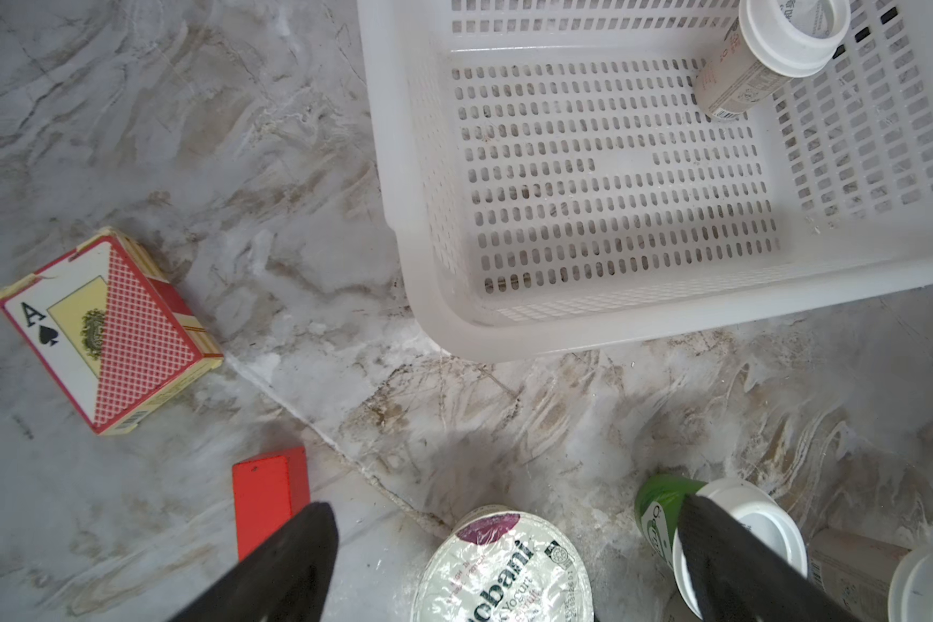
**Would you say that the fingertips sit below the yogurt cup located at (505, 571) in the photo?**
no

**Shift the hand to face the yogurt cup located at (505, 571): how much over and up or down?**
2 mm left / 108 mm down

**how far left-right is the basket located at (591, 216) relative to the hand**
62 mm right

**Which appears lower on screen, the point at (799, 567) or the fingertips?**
the point at (799, 567)

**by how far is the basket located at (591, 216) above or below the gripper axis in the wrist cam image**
25 mm up

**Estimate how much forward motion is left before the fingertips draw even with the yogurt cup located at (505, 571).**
47 mm

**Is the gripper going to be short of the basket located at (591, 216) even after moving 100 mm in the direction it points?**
yes

